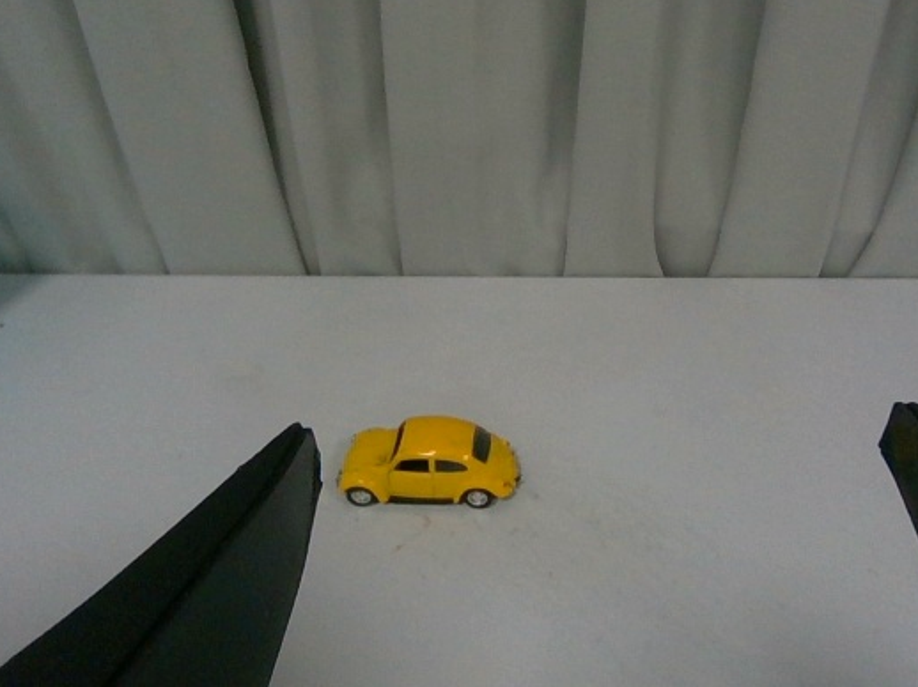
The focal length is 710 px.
<question>Figure out the distance from the fingertips to the yellow beetle toy at (x=429, y=461).
Options: 28 cm | 60 cm</question>
<answer>28 cm</answer>
